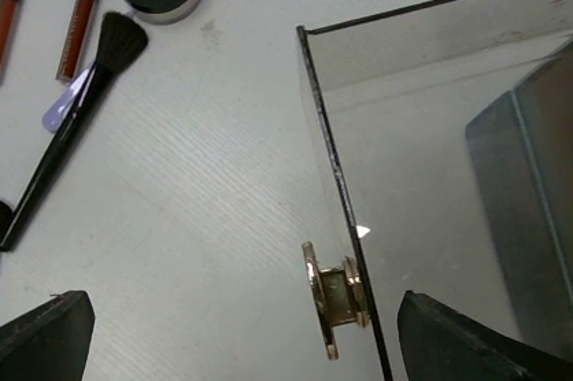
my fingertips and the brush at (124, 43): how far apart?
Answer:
29.0 cm
